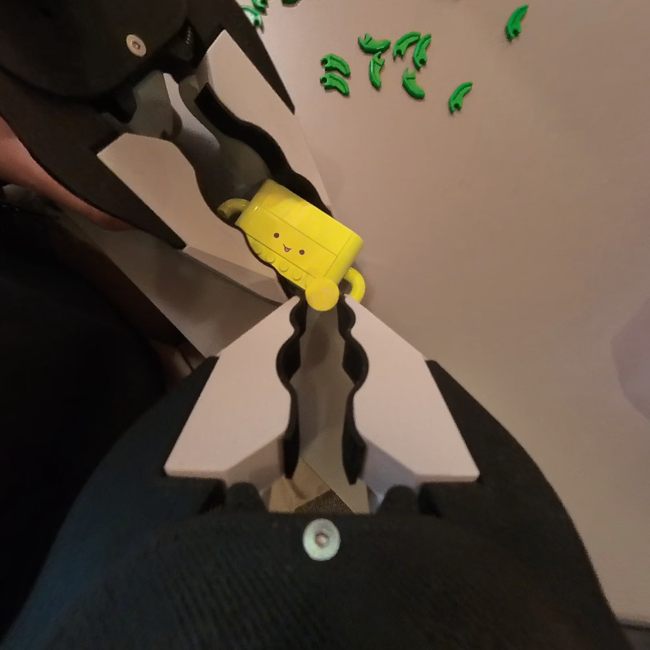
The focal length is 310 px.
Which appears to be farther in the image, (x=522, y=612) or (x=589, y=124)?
(x=589, y=124)

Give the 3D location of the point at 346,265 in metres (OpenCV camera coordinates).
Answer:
(0.011, -0.031, 0.164)

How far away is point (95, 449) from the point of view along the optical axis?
0.18m

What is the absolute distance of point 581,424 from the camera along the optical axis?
0.20 meters

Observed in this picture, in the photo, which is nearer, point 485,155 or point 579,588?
point 579,588

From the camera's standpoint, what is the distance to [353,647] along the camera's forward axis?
4.0cm

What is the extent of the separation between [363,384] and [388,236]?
0.14 metres

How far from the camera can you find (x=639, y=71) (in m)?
0.18

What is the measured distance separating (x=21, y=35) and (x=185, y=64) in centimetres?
4.8

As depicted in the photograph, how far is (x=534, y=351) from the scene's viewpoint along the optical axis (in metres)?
0.20

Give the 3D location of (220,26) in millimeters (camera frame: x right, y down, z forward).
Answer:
(-41, -118, 122)

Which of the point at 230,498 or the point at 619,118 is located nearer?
the point at 230,498

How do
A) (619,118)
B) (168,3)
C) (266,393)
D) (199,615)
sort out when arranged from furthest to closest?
(619,118) → (168,3) → (266,393) → (199,615)

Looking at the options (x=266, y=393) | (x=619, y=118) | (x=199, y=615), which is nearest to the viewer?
(x=199, y=615)

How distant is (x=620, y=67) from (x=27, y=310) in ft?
1.19

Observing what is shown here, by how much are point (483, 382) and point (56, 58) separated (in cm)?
24.3

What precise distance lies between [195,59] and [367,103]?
105 mm

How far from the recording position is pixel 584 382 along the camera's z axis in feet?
0.65

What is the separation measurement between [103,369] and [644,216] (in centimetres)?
34.4

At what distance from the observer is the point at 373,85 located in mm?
190

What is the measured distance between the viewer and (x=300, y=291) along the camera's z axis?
173 millimetres

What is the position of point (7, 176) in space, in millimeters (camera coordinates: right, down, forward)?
(-145, -68, 141)

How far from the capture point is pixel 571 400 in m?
0.20
